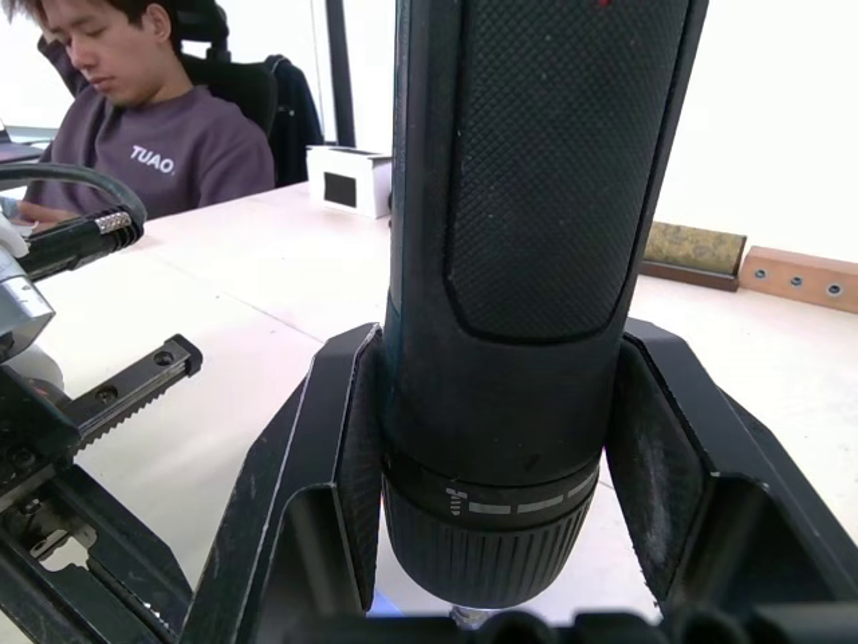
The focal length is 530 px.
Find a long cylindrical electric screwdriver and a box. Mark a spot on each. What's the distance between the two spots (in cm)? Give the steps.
Long cylindrical electric screwdriver: at (538, 121), depth: about 5.8 cm
Box: at (350, 180), depth: about 65.7 cm
Gap across the image: about 18.9 cm
Depth gap = 65.7 - 5.8 = 59.9 cm
Distance = sqrt(gap across the image^2 + depth gap^2) = sqrt(18.9^2 + 59.9^2) = 62.8 cm
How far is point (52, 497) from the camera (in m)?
0.136
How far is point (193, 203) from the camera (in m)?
0.926
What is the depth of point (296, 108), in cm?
104.1
